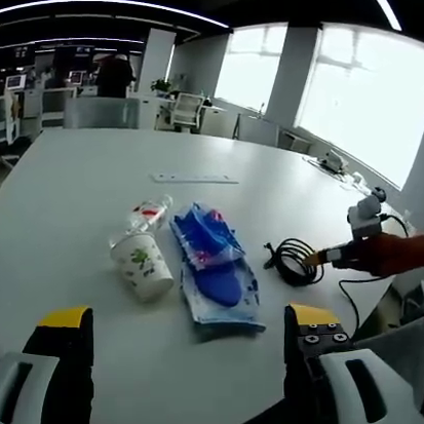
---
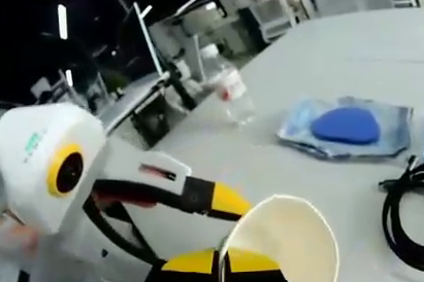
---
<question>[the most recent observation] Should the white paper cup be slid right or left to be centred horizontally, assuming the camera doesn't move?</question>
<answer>left</answer>
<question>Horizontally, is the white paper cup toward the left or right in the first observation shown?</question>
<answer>left</answer>
